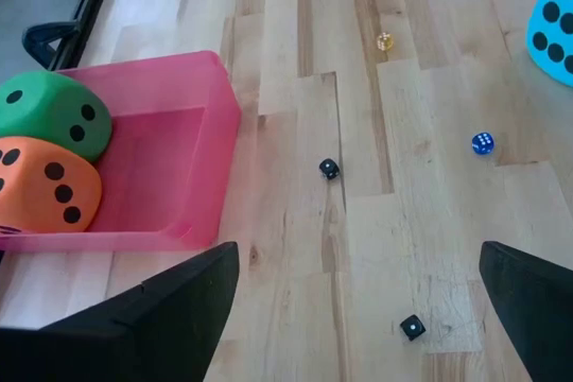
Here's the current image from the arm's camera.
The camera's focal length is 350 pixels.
Scrolling through this picture from its upper end, which of the orange-red die at (44, 180) or the bright green die at (44, 107) do you come across first?
the bright green die
With image rows numbered from the top starting at zero, is the row number of the orange-red die at (44, 180) larger than that of the bright green die at (44, 107)?
yes
To bring the orange-red die at (44, 180) within the gripper's grasp, should the gripper travel toward the camera image's left side?
yes
